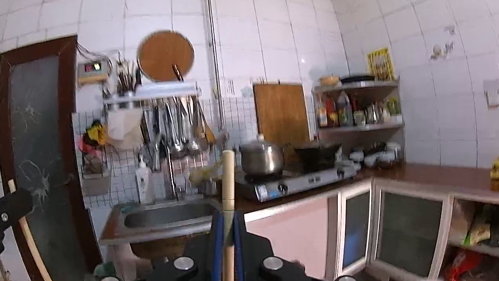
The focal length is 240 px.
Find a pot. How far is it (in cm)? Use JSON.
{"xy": [261, 158], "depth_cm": 125.9}
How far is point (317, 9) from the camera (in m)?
1.894
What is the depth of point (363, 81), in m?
1.582
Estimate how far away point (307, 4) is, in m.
1.854
